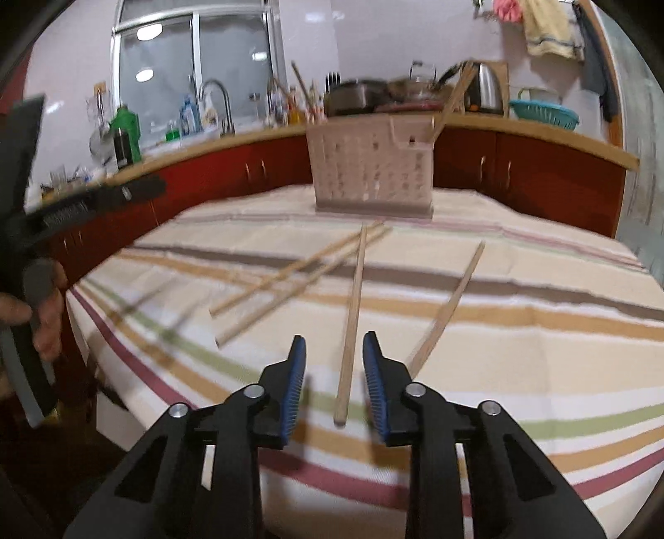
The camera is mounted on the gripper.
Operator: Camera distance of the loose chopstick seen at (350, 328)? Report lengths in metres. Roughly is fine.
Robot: From the lens, the loose chopstick seen at (350, 328) is about 0.17 m away.
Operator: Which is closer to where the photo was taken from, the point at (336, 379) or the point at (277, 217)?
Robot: In the comparison between the point at (336, 379) and the point at (277, 217), the closer to the camera is the point at (336, 379).
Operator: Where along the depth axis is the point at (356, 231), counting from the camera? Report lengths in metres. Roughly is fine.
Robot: The point at (356, 231) is at a depth of 0.32 m.
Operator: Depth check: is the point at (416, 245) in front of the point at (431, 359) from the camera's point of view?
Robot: No
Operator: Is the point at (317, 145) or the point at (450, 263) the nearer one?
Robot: Between the point at (317, 145) and the point at (450, 263), the one closer to the camera is the point at (450, 263).
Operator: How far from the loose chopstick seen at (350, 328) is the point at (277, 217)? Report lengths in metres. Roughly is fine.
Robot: The loose chopstick seen at (350, 328) lies at a distance from the point at (277, 217) of about 0.29 m.
